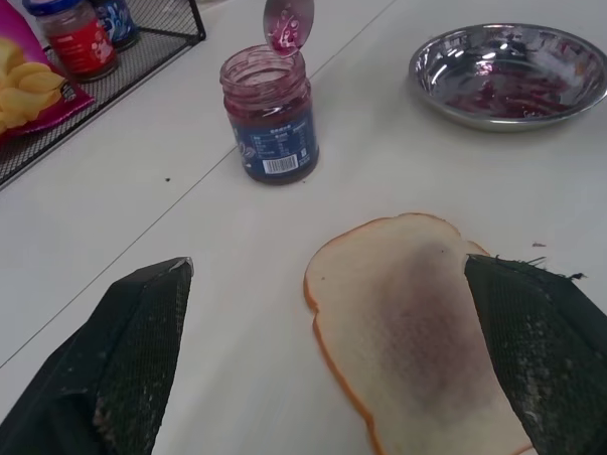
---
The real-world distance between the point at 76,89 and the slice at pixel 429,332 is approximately 0.38 m.
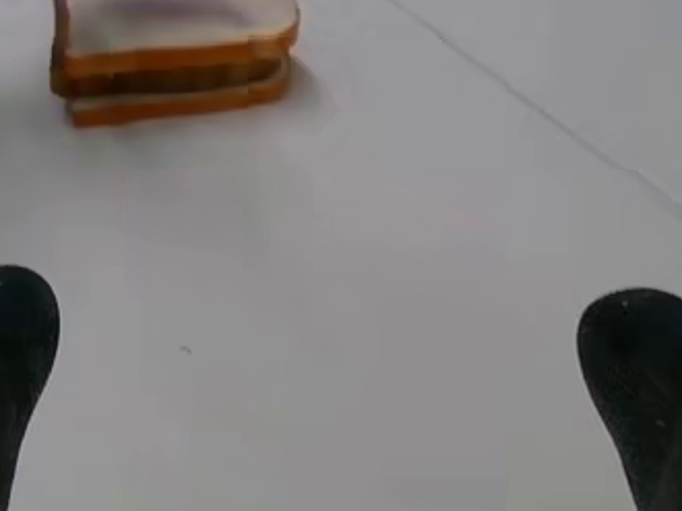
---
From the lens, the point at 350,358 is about 0.30 m away.
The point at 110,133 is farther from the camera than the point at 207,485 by 0.17 m.
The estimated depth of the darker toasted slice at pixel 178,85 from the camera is 0.44 m.
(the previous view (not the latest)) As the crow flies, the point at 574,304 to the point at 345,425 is 0.14 m.
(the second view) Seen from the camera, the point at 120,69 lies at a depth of 0.41 m.
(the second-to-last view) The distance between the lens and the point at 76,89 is 0.38 m.
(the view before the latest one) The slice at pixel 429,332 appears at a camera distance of 0.19 m.
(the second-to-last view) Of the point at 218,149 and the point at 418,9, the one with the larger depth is the point at 418,9.
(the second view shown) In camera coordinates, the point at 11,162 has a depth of 0.39 m.
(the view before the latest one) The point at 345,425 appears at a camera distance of 0.18 m.
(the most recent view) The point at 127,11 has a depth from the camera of 0.46 m.
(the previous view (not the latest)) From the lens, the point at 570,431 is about 0.07 m away.
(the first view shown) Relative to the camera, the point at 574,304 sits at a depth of 0.07 m.
